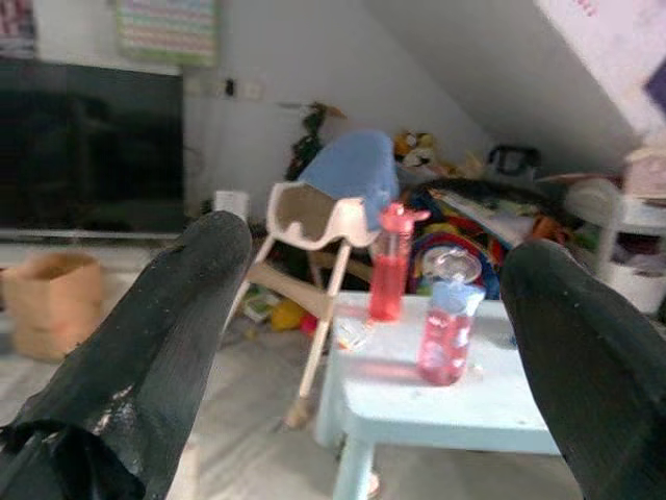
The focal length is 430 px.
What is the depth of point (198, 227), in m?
0.092
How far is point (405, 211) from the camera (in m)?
0.944
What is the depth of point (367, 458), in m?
0.685
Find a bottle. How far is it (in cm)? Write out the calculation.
Pixel: (391, 245)
Opposite edges: (374, 318), (406, 210)
Apparent span = √((406 - 374)² + (318 - 210)²) = 113 px
True span ≈ 25.6 cm
Depth = focal length × true span / apparent span = 430 × 25.6 / 113 = 97.4 cm
